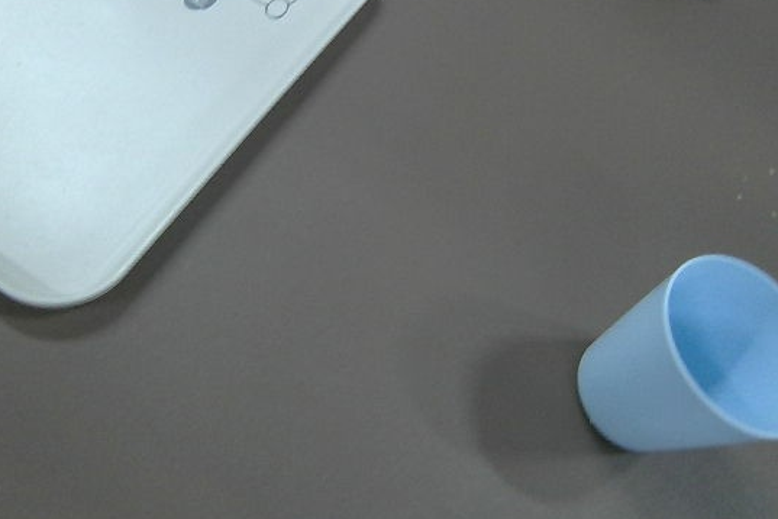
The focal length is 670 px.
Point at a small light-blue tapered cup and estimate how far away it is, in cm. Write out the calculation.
Location: (678, 373)
Endpoints: (690, 261), (690, 447)
Span in the image = 447 − 261 = 186 px
True span ≈ 8.0 cm
Depth = focal length × true span ÷ span in the image = 670 × 8.0 ÷ 186 = 28.8 cm
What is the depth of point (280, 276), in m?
0.33
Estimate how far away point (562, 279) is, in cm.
37.1
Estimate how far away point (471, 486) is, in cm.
30.2
